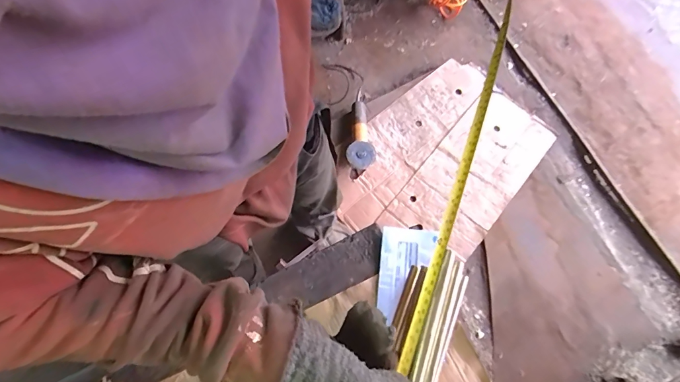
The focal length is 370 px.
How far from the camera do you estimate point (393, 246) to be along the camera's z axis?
1.989 feet

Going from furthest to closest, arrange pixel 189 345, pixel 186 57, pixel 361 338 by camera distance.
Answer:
pixel 361 338 > pixel 189 345 > pixel 186 57

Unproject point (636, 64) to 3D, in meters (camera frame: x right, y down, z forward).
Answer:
(1.088, -0.462, 1.368)

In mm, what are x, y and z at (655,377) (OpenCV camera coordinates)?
(929, 548, 1084)

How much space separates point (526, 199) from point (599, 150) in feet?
1.153

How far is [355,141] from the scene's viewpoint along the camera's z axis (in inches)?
49.84

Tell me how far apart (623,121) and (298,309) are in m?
1.502

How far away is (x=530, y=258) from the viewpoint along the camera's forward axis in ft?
3.988

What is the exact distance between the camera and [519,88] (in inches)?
55.28

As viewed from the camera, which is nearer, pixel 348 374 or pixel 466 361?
pixel 348 374

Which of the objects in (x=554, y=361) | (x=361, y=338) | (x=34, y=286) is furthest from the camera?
(x=554, y=361)

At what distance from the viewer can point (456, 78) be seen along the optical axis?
138.0cm

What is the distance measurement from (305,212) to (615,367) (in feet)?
3.427

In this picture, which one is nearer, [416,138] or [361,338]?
[361,338]

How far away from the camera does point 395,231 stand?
609 millimetres

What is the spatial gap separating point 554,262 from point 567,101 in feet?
2.040

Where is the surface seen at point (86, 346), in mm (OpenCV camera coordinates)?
(-211, 130, 313)

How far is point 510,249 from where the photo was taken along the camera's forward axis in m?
1.230

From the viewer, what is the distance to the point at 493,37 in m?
1.444

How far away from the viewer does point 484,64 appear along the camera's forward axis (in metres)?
1.422

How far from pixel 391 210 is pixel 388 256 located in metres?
0.715

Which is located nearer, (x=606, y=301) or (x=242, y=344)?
(x=242, y=344)

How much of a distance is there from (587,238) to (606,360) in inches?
14.81
